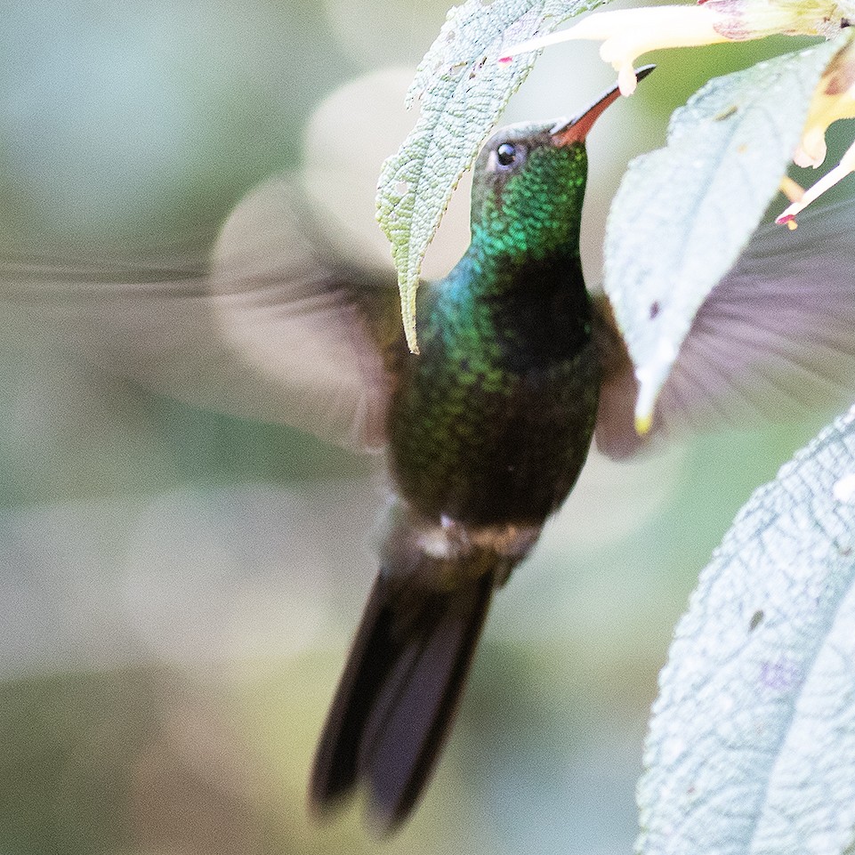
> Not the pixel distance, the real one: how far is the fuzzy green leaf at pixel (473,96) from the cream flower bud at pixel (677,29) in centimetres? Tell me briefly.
I get 2.6 centimeters.
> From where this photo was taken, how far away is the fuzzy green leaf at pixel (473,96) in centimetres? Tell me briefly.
It's about 23.7 centimeters away.
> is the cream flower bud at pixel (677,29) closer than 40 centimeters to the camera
Yes.
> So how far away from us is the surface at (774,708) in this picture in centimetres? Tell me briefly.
Looks like 21.7 centimeters.
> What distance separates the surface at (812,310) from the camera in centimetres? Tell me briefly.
Looks like 33.2 centimeters.
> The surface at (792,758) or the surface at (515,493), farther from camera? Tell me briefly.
Looks like the surface at (515,493).
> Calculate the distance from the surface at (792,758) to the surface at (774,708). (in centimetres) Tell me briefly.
That's roughly 0.6 centimeters.
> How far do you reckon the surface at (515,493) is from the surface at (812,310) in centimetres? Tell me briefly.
Close to 6.4 centimeters.
